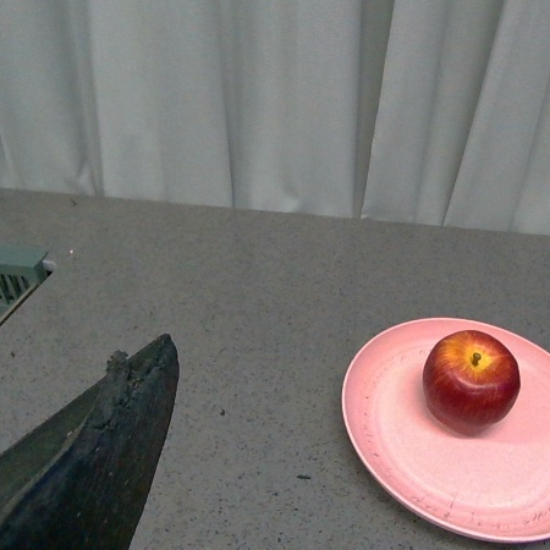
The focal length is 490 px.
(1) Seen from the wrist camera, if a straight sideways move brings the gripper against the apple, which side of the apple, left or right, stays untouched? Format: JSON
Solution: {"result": "right"}
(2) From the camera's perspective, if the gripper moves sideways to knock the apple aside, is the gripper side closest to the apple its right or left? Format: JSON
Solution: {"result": "right"}
